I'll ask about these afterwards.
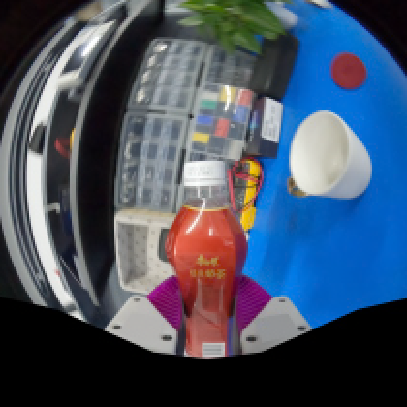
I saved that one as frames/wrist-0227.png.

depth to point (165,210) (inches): 19.2
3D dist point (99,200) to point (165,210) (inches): 8.6
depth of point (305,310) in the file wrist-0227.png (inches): 7.5
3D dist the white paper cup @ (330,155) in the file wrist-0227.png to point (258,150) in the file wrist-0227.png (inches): 7.9
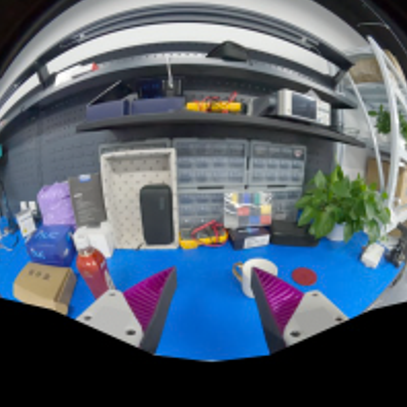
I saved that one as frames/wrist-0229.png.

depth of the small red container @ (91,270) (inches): 10.9
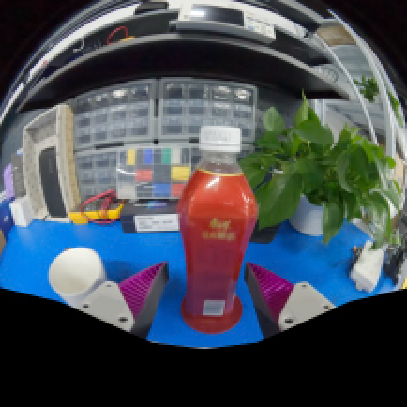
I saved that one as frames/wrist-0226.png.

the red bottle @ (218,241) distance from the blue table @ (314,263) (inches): 11.0
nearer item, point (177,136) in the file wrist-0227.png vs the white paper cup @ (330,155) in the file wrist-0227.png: white paper cup @ (330,155) in the file wrist-0227.png
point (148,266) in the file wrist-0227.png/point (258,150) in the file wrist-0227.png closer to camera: point (258,150) in the file wrist-0227.png
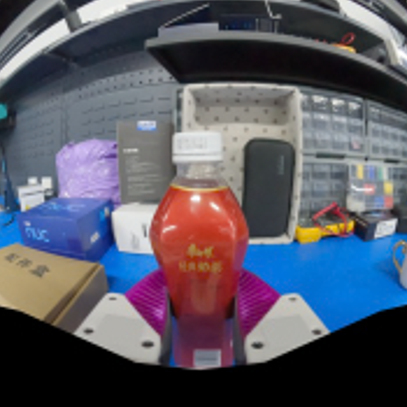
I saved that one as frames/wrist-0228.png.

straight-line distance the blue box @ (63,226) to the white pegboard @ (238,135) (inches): 16.8
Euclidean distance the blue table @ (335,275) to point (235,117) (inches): 16.1
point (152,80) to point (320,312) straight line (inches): 31.2
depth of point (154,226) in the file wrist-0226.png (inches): 14.3
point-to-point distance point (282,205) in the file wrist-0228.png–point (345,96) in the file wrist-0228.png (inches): 15.0
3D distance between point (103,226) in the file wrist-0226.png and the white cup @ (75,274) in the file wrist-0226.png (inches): 9.0
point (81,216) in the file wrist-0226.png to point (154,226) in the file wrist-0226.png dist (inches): 8.9
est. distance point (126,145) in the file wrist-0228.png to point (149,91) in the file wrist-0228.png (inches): 12.7
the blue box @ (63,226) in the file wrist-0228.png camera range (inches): 12.1
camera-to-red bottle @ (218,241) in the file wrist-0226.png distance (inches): 4.6
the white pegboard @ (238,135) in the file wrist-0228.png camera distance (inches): 18.2
